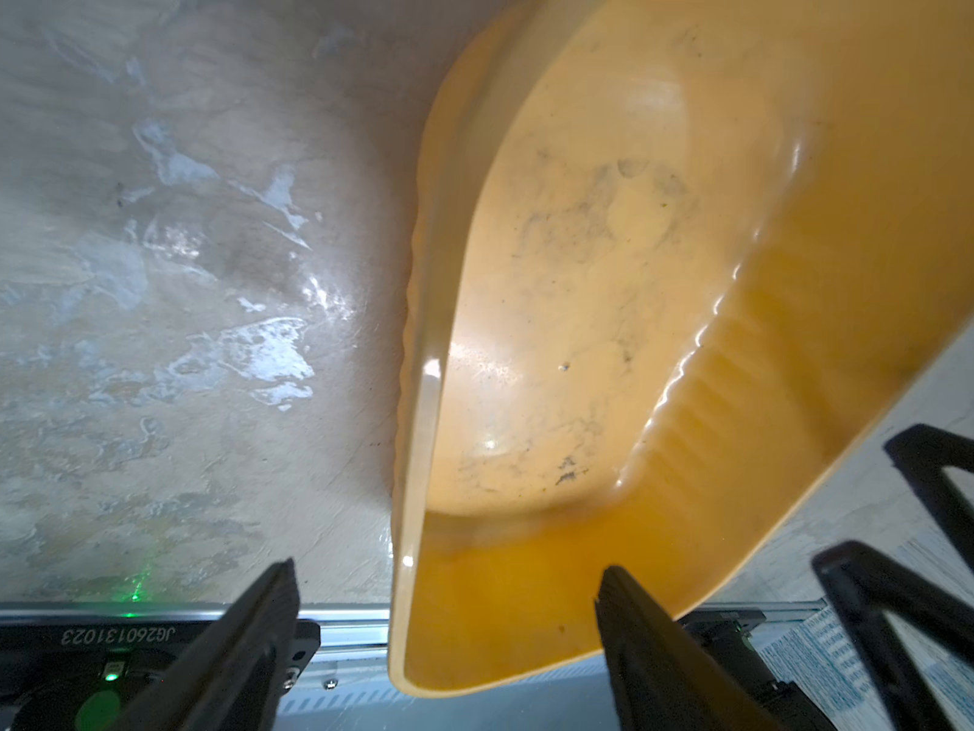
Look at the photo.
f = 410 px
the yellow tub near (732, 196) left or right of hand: right
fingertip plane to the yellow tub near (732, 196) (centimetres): 9.4
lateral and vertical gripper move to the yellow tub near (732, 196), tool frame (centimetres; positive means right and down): (10.0, -7.0)
